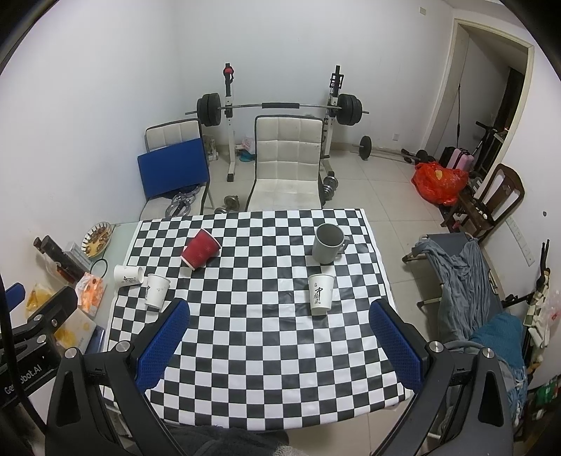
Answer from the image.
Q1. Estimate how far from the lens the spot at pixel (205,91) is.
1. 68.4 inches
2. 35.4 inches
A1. 1. 68.4 inches

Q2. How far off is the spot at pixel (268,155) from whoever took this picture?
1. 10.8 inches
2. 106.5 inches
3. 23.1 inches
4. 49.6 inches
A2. 4. 49.6 inches

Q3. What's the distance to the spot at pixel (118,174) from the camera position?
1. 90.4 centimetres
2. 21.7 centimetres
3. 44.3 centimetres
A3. 1. 90.4 centimetres

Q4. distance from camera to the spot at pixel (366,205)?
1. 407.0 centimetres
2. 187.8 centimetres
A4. 2. 187.8 centimetres

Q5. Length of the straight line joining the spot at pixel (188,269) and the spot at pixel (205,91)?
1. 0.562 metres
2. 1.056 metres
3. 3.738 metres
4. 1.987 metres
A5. 4. 1.987 metres

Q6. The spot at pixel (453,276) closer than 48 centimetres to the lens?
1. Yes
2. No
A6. 2. No

